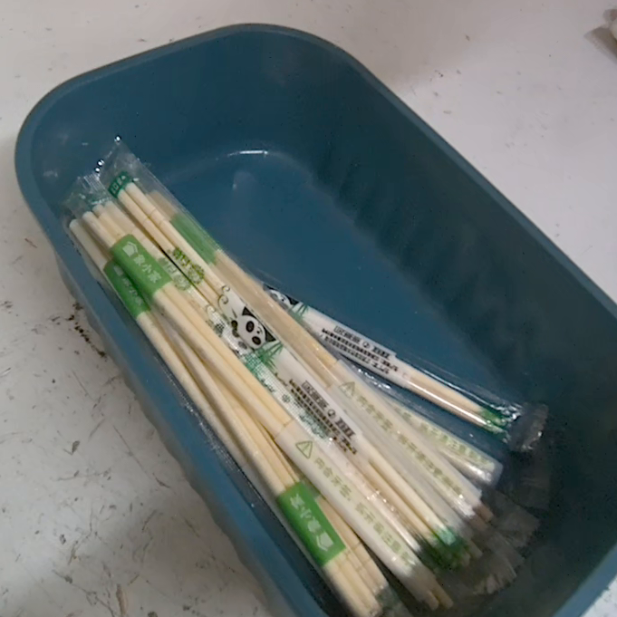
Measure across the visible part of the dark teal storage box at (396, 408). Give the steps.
Actual size ≈ 26.1 cm
Opposite edges: (69, 81), (590, 602)
Apparent size = √((590 - 69)² + (602 - 81)²) = 737 px
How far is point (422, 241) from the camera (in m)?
0.295
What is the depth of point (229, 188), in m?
0.322
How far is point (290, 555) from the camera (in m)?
0.229
